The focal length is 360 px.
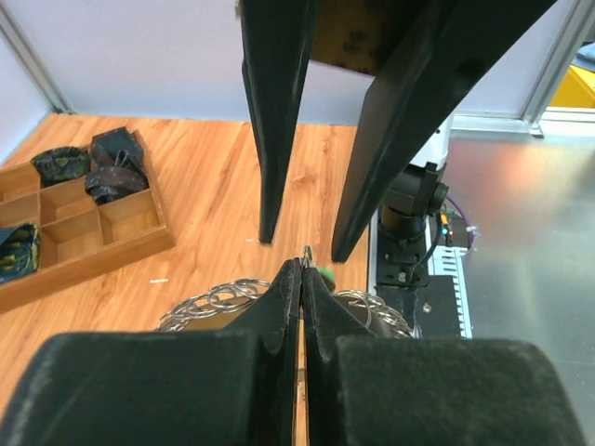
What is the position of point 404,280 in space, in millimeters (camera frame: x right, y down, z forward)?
(138, 73, 494)

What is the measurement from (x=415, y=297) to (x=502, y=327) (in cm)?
11.1

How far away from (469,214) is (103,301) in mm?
558

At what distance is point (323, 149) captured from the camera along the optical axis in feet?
2.228

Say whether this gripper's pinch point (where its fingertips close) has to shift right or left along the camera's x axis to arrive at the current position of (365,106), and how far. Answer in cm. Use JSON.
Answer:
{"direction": "right", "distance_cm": 2.6}

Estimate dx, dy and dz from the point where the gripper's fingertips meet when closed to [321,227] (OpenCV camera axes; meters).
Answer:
(0.029, -0.017, 0.417)

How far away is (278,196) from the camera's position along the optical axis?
0.123 metres

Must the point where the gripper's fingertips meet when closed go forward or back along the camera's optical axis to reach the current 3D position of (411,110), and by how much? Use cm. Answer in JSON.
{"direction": "back", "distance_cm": 4.7}

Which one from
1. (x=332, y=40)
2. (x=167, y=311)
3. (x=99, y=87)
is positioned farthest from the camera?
(x=99, y=87)

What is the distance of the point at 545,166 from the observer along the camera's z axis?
2.048ft

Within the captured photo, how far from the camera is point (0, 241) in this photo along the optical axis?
1.584 feet

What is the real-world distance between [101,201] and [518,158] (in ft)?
2.292

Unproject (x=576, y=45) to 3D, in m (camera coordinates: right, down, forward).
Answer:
(0.443, -0.294, 0.582)

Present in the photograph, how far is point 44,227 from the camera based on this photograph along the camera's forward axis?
52.8 centimetres

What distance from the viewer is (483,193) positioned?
1.940ft

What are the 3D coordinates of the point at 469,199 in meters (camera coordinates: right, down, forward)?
(0.270, -0.044, 0.585)

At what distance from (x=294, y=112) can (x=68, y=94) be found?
92.7cm

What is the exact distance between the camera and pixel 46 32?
70.8 centimetres

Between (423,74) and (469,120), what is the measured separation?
694 millimetres

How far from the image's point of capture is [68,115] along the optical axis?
2.587 feet

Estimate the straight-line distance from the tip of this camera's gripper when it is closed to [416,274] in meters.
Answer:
0.383

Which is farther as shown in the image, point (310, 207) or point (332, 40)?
point (310, 207)

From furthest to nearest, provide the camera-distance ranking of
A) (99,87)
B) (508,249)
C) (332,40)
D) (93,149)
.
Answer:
(99,87), (93,149), (508,249), (332,40)

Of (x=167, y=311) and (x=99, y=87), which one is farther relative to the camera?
(x=99, y=87)

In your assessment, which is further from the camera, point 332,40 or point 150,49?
point 150,49

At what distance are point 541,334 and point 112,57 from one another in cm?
88.0

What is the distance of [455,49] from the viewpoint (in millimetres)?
90
